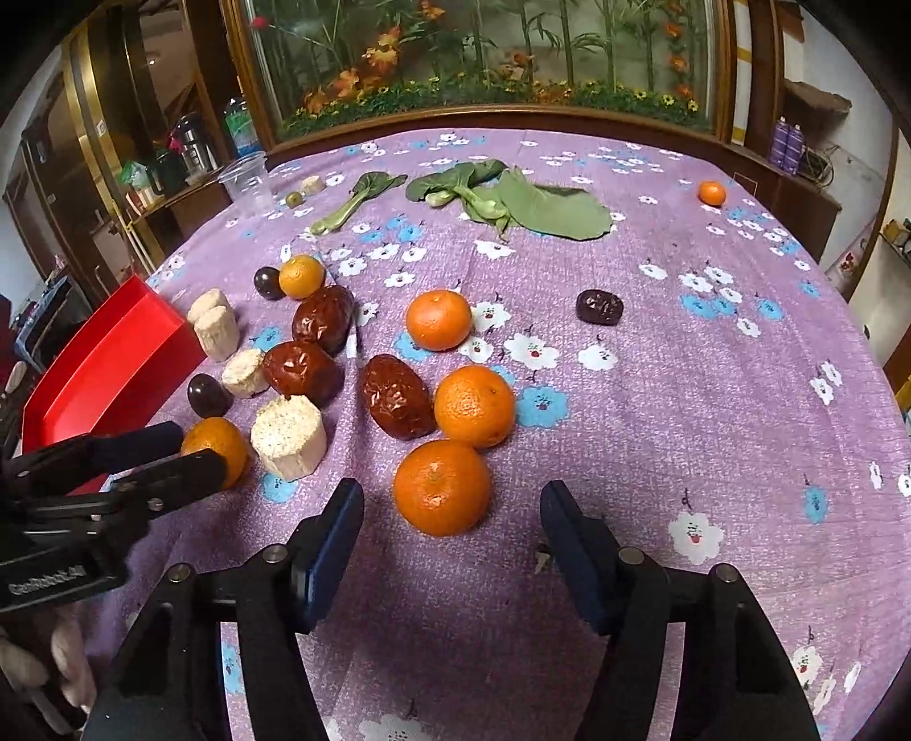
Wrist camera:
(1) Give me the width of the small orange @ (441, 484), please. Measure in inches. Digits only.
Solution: 1.3
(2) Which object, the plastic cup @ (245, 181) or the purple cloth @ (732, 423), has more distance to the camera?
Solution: plastic cup
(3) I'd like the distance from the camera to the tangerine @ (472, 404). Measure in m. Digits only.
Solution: 0.129
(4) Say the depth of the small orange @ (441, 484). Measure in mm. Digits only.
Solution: 111
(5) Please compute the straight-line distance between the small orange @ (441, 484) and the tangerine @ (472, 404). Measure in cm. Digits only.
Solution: 3.3
